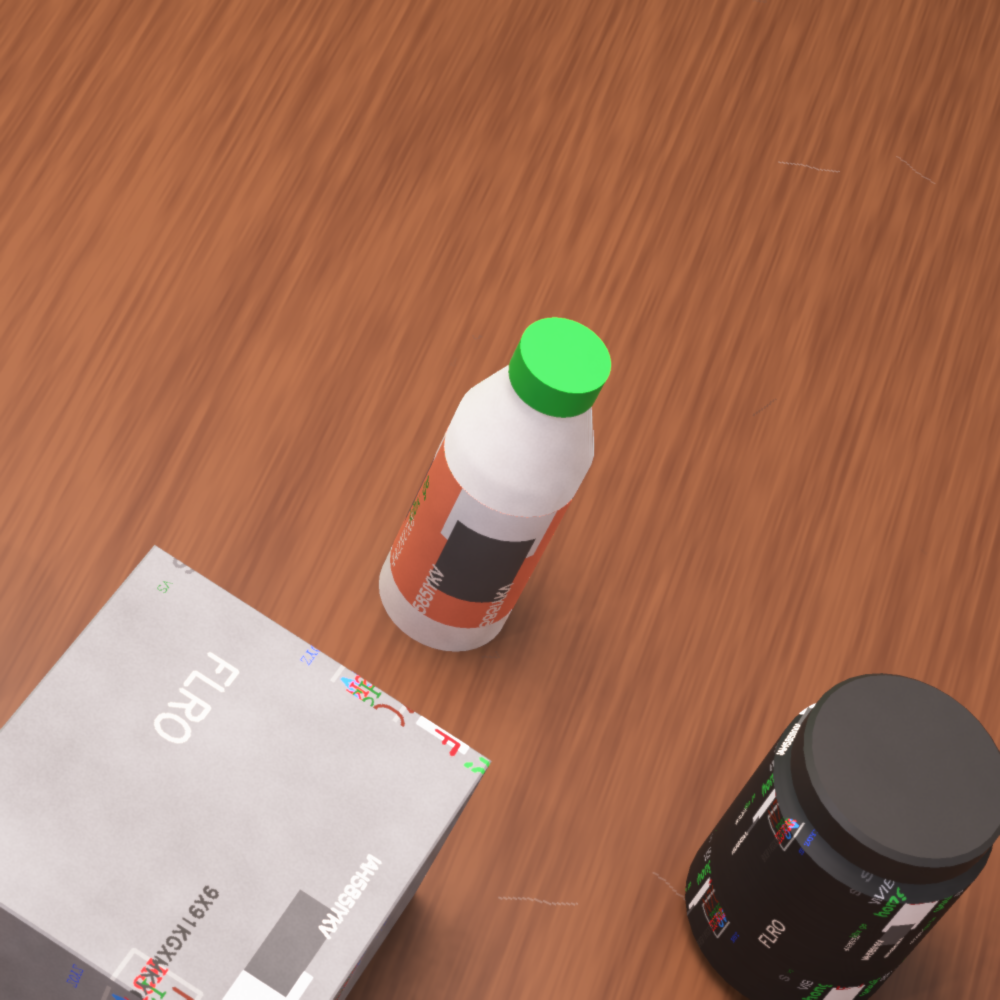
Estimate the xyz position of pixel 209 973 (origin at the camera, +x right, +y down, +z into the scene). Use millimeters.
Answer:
(-81, 132, 813)

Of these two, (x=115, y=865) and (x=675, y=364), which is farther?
(x=675, y=364)

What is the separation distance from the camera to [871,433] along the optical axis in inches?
44.49

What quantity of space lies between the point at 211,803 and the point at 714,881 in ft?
0.617

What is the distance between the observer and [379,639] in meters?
1.003

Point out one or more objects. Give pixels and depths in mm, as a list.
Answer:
- bottle (496, 490): 938 mm

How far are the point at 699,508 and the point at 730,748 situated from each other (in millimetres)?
104

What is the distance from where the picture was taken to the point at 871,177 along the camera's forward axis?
121.6 centimetres

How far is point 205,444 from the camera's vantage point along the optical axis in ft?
3.378

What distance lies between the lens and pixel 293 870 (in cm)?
84.0

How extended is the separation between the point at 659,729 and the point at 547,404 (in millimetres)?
155

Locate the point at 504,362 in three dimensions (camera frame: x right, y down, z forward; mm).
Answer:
(2, -52, 1095)

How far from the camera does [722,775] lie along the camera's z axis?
1.013m

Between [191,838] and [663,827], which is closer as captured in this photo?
[191,838]

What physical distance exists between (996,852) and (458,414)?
257 mm

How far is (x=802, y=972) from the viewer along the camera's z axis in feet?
3.068

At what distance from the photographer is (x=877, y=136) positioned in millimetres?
1232

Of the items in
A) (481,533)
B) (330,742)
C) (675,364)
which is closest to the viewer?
(330,742)
